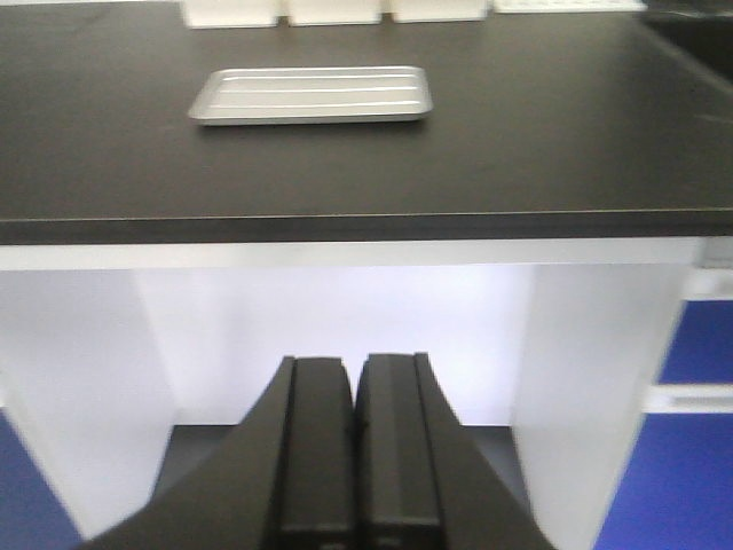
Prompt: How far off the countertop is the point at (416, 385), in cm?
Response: Its height is 13.9 centimetres.

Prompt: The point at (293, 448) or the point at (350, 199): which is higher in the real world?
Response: It's the point at (293, 448).

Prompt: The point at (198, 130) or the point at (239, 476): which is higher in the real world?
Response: It's the point at (239, 476).

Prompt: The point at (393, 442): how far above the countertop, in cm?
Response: Its height is 14.4 centimetres.

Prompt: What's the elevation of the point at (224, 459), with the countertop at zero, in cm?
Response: It's 15.1 centimetres up.

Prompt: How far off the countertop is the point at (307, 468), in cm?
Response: It's 14.3 centimetres up.

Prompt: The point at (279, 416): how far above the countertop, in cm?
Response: It's 14.5 centimetres up.

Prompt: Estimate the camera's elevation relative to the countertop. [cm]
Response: The camera is at 22.2 centimetres.

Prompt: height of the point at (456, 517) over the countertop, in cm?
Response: Its height is 15.2 centimetres.

